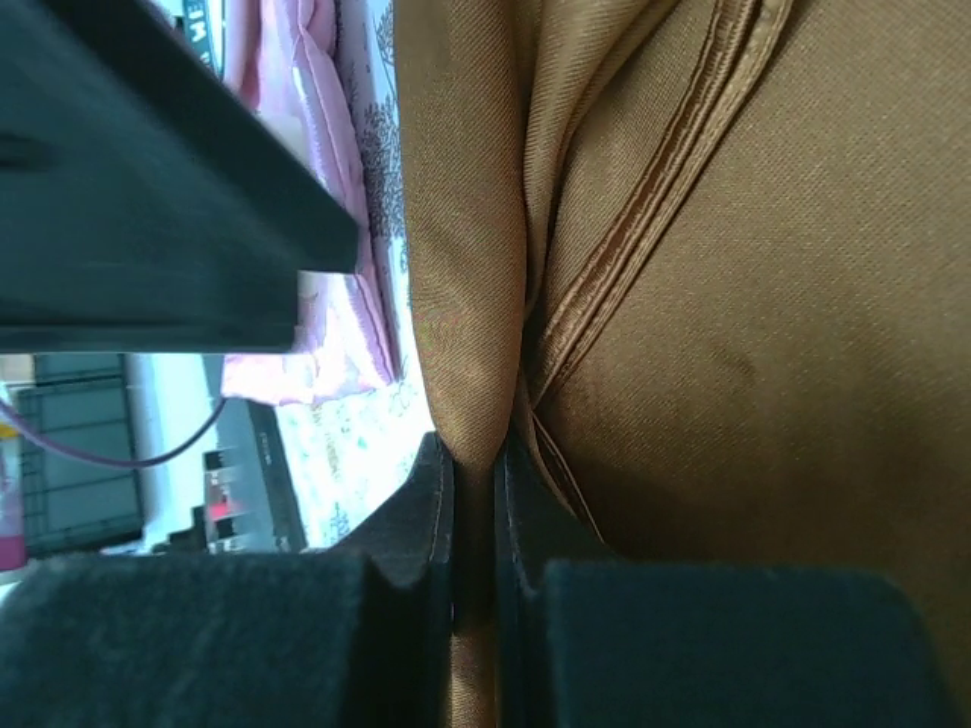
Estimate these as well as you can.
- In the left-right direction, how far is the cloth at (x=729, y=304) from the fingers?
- Roughly 3.9cm right.
